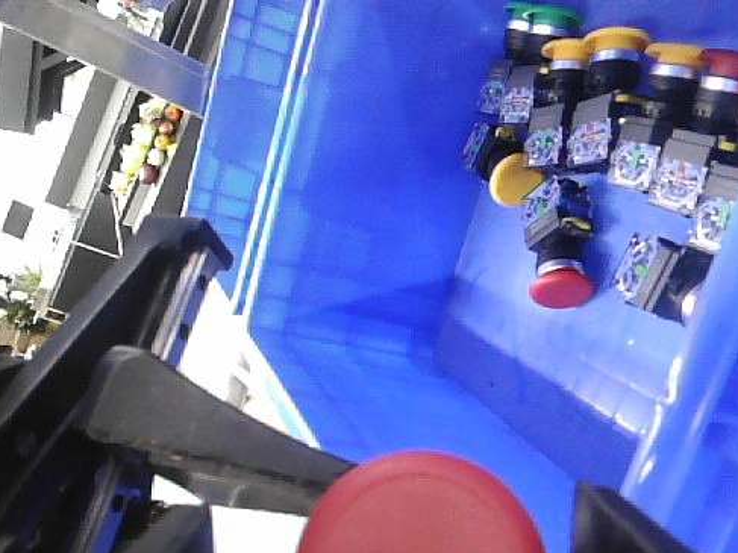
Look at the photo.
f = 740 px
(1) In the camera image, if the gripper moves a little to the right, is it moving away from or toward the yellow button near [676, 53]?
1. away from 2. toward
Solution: 2
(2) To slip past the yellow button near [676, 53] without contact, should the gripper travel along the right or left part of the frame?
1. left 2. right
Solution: 1
